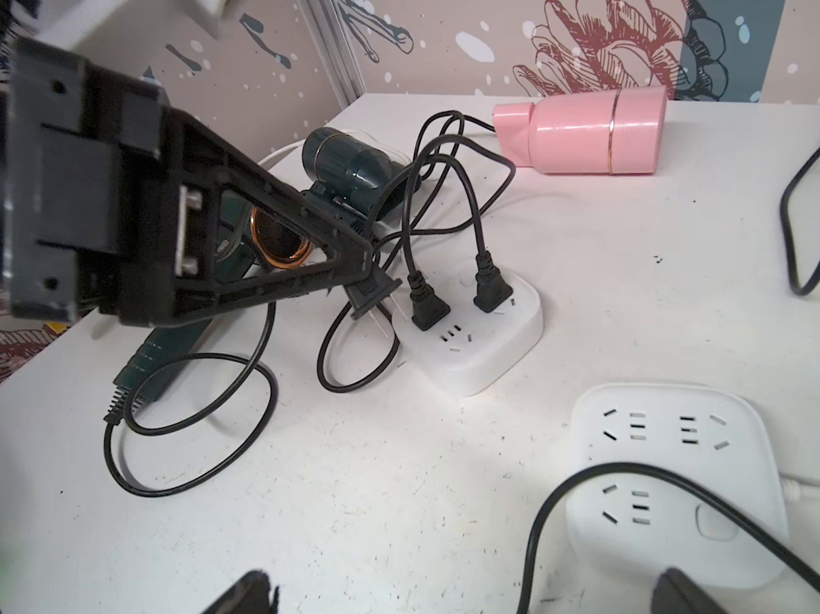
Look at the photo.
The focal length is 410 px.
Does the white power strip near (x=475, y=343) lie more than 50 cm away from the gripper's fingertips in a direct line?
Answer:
no
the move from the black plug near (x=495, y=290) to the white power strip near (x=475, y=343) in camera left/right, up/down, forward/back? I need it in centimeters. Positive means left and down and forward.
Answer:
1.5, 3.5, -0.8
